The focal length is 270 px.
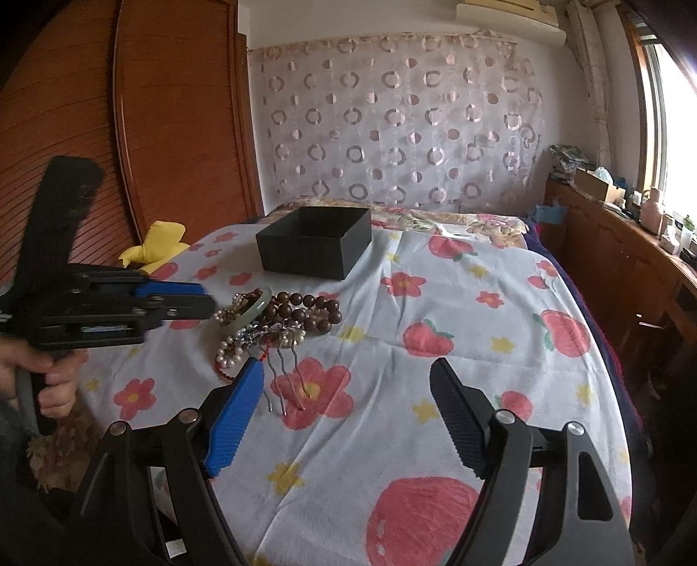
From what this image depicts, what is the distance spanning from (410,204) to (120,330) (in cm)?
222.3

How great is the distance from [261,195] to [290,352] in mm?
2416

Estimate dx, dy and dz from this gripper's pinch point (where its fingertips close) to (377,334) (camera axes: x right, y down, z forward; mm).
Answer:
(29, 3, 129)

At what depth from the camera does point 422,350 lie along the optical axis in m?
0.236

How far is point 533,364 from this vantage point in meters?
0.203

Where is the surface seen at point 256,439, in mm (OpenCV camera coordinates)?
(-67, 108, 169)

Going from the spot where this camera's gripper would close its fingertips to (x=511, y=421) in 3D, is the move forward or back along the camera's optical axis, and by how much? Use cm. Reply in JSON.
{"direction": "back", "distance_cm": 6.5}

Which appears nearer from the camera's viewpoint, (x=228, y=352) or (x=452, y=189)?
(x=228, y=352)

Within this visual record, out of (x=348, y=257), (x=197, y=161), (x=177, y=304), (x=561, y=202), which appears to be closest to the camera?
(x=177, y=304)

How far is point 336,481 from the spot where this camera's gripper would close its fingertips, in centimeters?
8.7

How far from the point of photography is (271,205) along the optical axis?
239.4 cm

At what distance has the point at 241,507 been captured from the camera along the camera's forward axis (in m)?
0.124

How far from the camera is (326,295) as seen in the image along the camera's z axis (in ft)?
1.041

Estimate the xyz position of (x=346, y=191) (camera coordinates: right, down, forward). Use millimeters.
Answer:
(0, -866, 2159)

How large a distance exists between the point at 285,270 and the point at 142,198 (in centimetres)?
80.5

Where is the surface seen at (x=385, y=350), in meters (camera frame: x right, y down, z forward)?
(0.035, 0.052, 0.240)

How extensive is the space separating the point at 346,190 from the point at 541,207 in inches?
60.66

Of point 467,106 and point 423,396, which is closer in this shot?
point 423,396

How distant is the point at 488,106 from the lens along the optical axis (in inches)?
56.41

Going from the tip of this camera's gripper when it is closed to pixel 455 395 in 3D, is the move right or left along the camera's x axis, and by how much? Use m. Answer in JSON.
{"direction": "right", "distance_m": 0.037}

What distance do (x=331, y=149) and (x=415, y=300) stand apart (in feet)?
6.782

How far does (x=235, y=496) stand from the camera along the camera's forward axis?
13.0 cm

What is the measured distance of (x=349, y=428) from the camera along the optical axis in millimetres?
177

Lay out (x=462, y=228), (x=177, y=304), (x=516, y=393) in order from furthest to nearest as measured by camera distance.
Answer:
1. (x=462, y=228)
2. (x=516, y=393)
3. (x=177, y=304)

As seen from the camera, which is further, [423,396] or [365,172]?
[365,172]

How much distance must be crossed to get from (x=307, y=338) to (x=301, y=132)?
2212 millimetres

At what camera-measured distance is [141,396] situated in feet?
0.627
